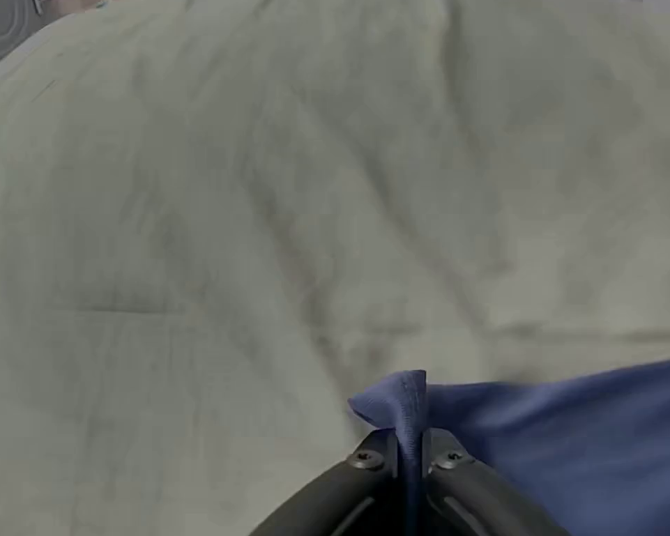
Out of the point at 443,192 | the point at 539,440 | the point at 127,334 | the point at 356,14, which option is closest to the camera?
the point at 539,440

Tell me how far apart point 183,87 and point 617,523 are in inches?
15.91

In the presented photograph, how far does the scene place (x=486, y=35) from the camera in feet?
1.06

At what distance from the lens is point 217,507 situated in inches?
5.12

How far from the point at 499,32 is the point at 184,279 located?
0.36m

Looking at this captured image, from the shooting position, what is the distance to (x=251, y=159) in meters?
0.24

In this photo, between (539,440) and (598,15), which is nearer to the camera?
(539,440)

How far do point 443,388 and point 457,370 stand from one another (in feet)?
0.06

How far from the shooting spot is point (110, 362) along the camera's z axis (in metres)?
0.17

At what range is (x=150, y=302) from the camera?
18.5 centimetres

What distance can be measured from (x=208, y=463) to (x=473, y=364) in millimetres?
113

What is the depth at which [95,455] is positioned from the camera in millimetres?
144

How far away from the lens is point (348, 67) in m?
0.30

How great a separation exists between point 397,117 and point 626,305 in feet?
0.59

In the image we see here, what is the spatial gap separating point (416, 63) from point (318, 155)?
5.37 inches

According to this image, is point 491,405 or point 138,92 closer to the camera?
point 491,405

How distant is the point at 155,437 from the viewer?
5.81 inches

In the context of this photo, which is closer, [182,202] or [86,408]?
[86,408]

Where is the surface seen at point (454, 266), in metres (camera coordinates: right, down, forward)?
(0.055, -0.001, 0.178)

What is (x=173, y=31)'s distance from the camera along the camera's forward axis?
0.42m

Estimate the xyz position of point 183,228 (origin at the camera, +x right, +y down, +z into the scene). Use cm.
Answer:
(-8.4, -2.1, 21.1)

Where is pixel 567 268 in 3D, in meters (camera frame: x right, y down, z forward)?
(0.112, 0.000, 0.170)

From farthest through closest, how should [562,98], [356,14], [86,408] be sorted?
[356,14]
[562,98]
[86,408]
